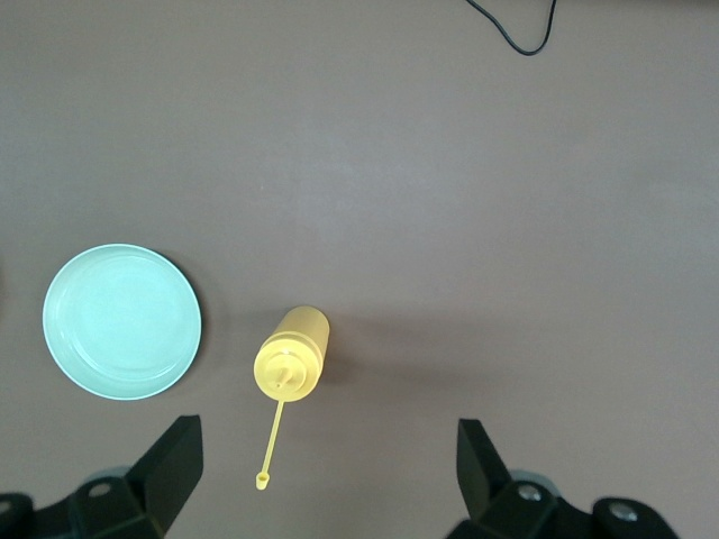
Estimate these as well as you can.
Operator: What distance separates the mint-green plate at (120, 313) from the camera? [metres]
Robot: 0.558 m
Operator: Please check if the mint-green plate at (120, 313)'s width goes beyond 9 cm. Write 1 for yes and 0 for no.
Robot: 1
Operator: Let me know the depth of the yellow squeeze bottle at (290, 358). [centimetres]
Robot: 38.9 cm
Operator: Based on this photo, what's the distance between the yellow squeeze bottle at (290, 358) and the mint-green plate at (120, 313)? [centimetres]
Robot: 30.1 cm
